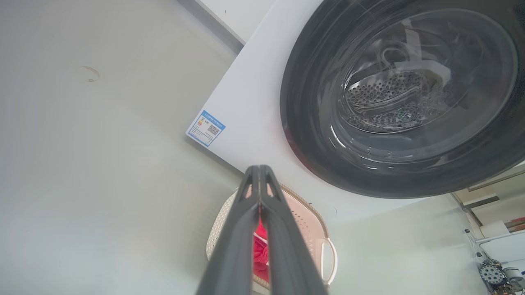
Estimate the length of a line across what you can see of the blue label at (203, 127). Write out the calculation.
Physical size ≈ 7.0 cm
Edges: (195, 121), (216, 137)
Size in pixels = sqrt((216 - 195)^2 + (137 - 121)^2) = 26 px
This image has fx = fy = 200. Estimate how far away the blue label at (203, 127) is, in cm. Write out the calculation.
Depth = focal length * physical size / size in pixels = 200 * 7.0 / 26 = 53.8 cm
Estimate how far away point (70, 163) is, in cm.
40.3
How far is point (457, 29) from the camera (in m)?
0.290
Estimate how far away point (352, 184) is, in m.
0.485
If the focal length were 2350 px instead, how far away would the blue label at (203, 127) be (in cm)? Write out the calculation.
Depth = focal length * physical size / size in pixels = 2350 * 7.0 / 26 = 632.7 cm
